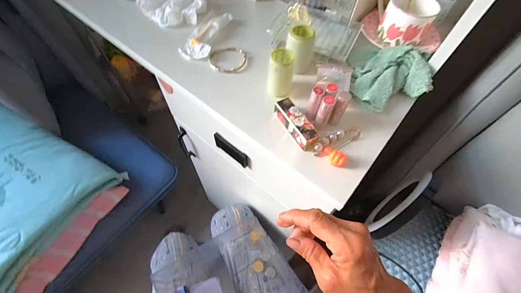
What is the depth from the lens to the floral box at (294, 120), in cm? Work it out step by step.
Edge pixels: (277, 101), (313, 147)
Real span across the line of sight ≈ 8.0 cm
Span in pixels = sqrt((313 - 277)^2 + (147 - 101)^2) = 58 px
Focal length ≈ 240 px
Depth = focal length * real span / span in pixels = 240 * 8.0 / 58 = 33.1 cm
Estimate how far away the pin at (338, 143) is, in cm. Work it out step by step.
Edge pixels: (312, 151), (360, 130)
Real span across the line of sight ≈ 7.1 cm
Span in pixels = sqrt((360 - 312)^2 + (151 - 130)^2) = 52 px
Depth = focal length * real span / span in pixels = 240 * 7.1 / 52 = 32.8 cm
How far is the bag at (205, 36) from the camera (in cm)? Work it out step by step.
Edge pixels: (227, 12), (188, 60)
Real span across the line of sight ≈ 11.0 cm
Span in pixels = sqrt((227 - 188)^2 + (60 - 12)^2) = 62 px
Depth = focal length * real span / span in pixels = 240 * 11.0 / 62 = 42.6 cm
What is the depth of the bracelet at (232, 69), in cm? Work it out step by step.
Edge pixels: (208, 60), (248, 60)
Real span across the line of sight ≈ 6.6 cm
Span in pixels = 248 - 208 = 40 px
Depth = focal length * real span / span in pixels = 240 * 6.6 / 40 = 39.6 cm
